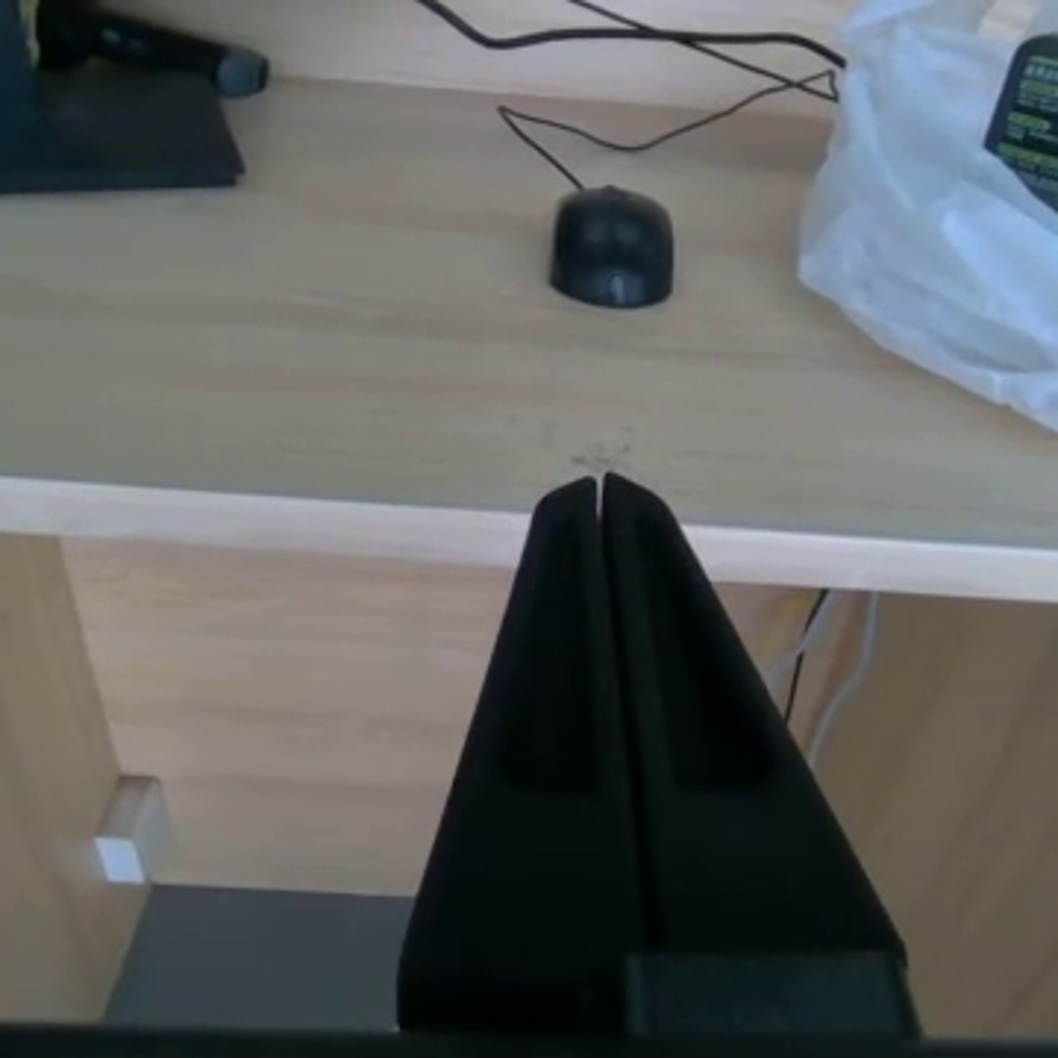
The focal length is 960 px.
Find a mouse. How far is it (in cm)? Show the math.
Location: (612, 245)
Opposite edges: (553, 246), (671, 246)
Size in pixels = 671 - 553 = 118 px
True size ≈ 5.1 cm
Depth = focal length × true size / size in pixels = 960 × 5.1 / 118 = 41.5 cm
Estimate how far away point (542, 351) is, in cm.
36.8
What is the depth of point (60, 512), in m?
0.28
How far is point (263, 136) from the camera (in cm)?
56.0
